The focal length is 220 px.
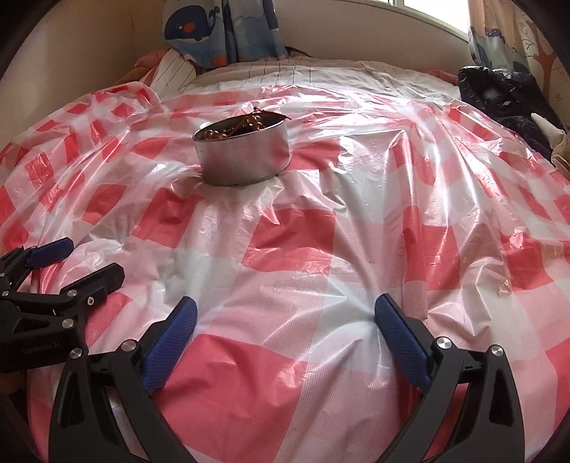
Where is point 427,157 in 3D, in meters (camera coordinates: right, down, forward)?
(0.153, -0.088, 0.190)

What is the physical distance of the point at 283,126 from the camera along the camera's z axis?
0.619 ft

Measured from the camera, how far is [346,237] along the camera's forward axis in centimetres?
13.8

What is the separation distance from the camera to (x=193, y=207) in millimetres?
172

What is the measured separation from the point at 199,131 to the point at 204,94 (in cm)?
31.4

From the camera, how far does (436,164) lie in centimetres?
17.5

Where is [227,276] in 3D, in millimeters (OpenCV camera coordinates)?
(-36, 23, 129)

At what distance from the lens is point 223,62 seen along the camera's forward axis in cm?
67.7

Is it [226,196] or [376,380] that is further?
[226,196]

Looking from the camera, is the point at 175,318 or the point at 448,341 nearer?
the point at 448,341

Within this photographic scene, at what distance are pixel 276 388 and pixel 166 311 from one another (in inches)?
2.93

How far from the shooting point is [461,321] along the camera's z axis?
0.082 metres

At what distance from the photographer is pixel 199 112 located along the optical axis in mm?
285

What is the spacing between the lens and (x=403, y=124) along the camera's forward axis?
0.779 ft

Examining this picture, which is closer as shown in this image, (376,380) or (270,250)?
(376,380)

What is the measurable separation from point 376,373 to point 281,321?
52 millimetres

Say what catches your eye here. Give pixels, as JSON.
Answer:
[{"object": "window", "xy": [427, 7]}]

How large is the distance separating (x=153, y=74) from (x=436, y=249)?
85.6 cm
